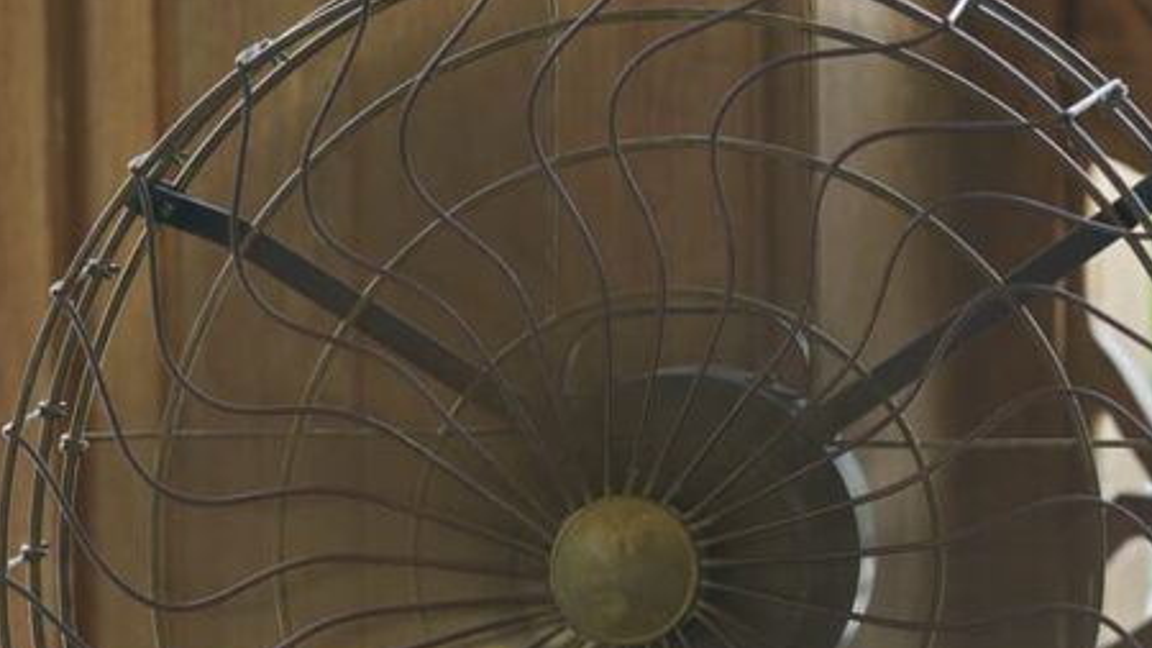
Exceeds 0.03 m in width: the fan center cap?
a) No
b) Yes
b) Yes

